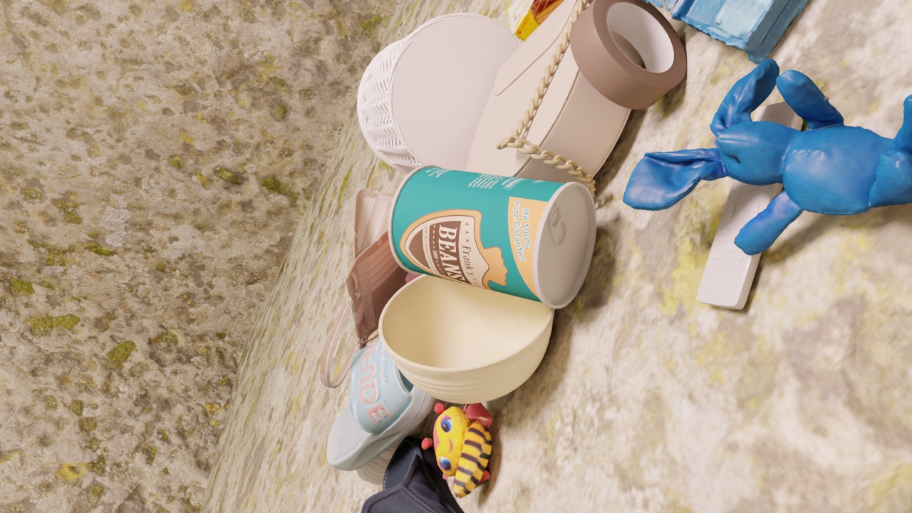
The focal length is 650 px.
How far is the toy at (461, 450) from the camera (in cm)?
59.8
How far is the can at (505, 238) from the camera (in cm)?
54.9
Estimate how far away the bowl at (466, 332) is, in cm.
57.3
